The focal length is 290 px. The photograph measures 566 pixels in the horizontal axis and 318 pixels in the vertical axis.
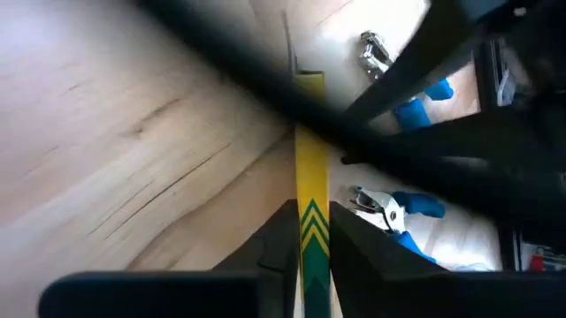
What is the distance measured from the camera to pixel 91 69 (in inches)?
3.44

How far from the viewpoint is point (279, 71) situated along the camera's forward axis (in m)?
0.140

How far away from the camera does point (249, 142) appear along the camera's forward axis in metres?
0.129

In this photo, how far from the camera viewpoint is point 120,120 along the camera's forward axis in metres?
0.093

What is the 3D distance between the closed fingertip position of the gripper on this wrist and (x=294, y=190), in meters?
0.041

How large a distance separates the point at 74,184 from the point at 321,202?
0.246ft

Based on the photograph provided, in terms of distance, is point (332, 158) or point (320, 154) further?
point (332, 158)

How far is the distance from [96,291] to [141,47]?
3.39 inches

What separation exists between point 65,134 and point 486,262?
55.1 cm

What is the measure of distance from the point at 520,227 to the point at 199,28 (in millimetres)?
595

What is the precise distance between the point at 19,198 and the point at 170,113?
4.9 centimetres

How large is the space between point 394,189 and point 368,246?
6.56 inches

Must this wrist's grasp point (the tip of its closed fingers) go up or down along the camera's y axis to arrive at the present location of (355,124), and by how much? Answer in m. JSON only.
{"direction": "up", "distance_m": 0.037}

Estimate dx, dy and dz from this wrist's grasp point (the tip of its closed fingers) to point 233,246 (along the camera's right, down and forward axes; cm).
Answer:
(-3.3, 1.8, 1.5)

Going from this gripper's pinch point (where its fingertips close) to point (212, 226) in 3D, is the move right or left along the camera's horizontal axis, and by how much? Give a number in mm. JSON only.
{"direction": "left", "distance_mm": 40}

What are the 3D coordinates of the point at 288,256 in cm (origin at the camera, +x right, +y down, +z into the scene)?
(0.1, 2.2, 6.7)

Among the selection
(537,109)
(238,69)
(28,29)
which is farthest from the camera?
(238,69)

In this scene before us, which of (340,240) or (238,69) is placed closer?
(340,240)

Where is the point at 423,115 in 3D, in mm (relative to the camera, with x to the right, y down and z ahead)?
(106, -36, 220)

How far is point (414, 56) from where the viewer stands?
0.113m

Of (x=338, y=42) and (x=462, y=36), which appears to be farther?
(x=338, y=42)

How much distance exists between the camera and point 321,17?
161 mm

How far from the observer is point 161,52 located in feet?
0.333

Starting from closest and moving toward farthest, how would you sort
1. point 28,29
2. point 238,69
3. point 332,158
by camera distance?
point 28,29
point 238,69
point 332,158

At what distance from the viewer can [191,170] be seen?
0.363ft

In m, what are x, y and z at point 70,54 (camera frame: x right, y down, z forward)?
(-0.063, -0.032, 0.084)

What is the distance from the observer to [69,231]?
0.084 meters
